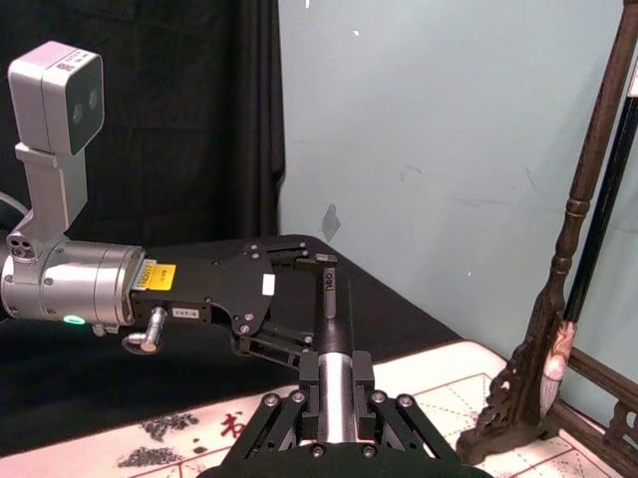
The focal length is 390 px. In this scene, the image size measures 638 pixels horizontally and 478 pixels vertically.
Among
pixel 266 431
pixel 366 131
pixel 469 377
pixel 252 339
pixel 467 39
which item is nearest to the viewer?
pixel 266 431

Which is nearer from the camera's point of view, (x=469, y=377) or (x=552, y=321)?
(x=552, y=321)

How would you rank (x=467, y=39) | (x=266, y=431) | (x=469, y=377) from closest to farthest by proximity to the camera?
(x=266, y=431) → (x=469, y=377) → (x=467, y=39)

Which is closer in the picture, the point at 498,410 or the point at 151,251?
the point at 498,410

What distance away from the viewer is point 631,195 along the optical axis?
1.014 ft

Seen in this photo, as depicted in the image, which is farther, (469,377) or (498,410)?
(469,377)

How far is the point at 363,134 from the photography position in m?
0.61

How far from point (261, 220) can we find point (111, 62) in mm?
407

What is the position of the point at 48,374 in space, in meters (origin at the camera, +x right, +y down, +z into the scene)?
(-0.252, 0.128, 0.365)

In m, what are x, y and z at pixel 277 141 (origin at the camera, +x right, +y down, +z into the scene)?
(-0.084, -0.210, 0.846)

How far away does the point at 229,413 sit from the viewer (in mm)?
334

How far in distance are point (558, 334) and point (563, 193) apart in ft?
0.53

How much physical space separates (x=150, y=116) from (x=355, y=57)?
39.6 centimetres

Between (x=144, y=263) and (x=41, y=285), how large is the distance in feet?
0.20

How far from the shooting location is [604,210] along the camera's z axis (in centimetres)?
22.1

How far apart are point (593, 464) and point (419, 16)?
497 mm

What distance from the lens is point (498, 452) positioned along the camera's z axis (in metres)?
0.30

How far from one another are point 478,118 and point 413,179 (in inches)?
4.83

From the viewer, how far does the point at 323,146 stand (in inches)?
28.58

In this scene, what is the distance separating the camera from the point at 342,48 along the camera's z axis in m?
0.64

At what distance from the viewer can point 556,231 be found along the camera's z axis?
0.36 m

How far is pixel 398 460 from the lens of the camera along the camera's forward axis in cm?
10.6

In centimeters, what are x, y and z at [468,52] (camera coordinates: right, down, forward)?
(16.7, -20.7, 43.1)
